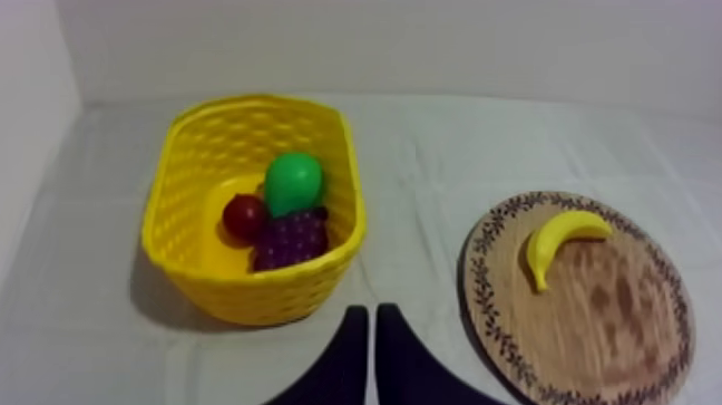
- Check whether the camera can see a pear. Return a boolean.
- True
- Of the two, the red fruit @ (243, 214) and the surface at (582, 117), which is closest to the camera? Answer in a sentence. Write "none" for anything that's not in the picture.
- Of the red fruit @ (243, 214) and the surface at (582, 117), the camera is closer to the red fruit @ (243, 214).
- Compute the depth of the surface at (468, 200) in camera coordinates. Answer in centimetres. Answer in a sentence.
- The range from the camera to the surface at (468, 200) is 51.6 cm.
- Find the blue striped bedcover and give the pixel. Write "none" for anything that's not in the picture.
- none
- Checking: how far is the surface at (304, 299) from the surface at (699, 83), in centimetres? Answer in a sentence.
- The distance of the surface at (304, 299) from the surface at (699, 83) is about 91.2 cm.
